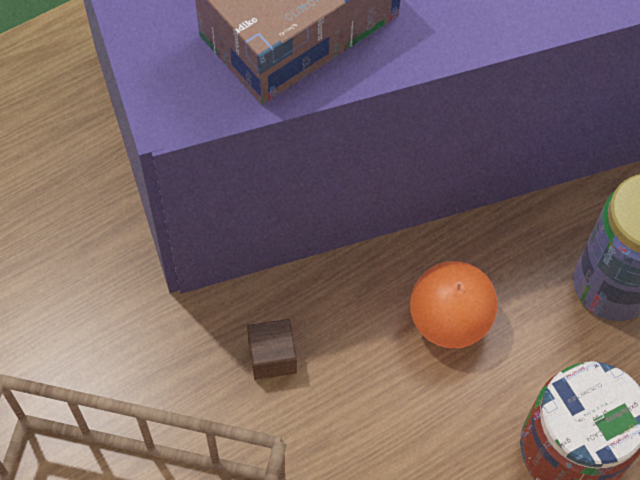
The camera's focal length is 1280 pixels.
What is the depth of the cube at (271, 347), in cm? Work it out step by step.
Real size: about 4.6 cm
Edges: (268, 322), (276, 376)
Apparent size = sqrt((276 - 268)^2 + (376 - 322)^2) = 55 px
Depth = focal length * real size / apparent size = 1280 * 4.6 / 55 = 107.1 cm
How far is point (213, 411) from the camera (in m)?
1.06
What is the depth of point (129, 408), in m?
0.94
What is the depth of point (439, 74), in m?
0.92
